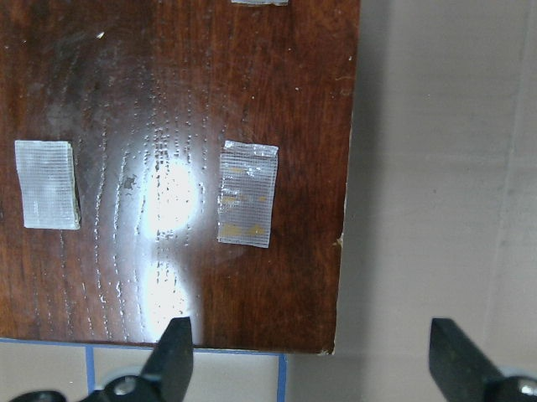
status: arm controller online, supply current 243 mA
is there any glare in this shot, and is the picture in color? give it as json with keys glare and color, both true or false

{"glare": true, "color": true}

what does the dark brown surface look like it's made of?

it looks like wood with a dark, glossy finish.

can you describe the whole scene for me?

a shiny dark brown wooden surface fills the left side, with a few silvery-grey patches that look like tape stuck on it. to the right is a plain pale grey area, and some blue lines show near the bottom left. two dark gripper fingers poke in at the bottom of the view.

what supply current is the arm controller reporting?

it's reporting a supply current of 243 mA.

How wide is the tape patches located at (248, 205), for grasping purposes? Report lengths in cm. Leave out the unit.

3.2

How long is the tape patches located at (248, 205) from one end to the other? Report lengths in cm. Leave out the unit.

5.9

